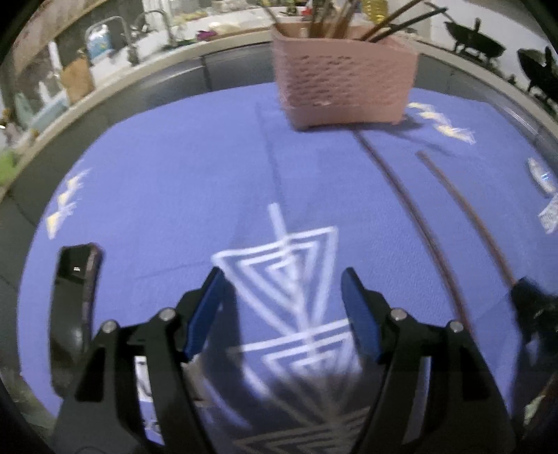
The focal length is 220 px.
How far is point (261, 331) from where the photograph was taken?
0.110 meters

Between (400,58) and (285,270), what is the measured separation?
0.238 meters

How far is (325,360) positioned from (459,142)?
0.308 meters

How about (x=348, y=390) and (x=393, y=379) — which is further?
(x=348, y=390)

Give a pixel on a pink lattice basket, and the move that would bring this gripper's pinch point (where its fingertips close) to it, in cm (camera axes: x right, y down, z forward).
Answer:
(344, 87), offset (6.3, -17.1, 5.2)

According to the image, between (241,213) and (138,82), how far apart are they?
0.673m

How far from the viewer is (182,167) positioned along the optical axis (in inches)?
7.81

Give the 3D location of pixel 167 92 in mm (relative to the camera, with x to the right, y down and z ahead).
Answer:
(-370, -414, 529)

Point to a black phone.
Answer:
(73, 290)

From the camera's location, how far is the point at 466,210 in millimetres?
145

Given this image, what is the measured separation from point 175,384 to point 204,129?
269mm

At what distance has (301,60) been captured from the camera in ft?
0.512

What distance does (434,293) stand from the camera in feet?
0.367

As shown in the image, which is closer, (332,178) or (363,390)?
(363,390)

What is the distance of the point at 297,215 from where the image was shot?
0.153 metres

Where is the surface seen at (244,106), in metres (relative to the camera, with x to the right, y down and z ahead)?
(-0.056, -0.167, 0.278)

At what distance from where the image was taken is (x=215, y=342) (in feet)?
0.350

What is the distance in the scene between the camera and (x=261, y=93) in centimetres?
31.3

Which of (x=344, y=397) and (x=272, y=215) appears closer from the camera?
(x=344, y=397)

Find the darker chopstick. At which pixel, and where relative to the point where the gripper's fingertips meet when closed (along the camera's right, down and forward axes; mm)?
(412, 209), offset (103, -44, 19)
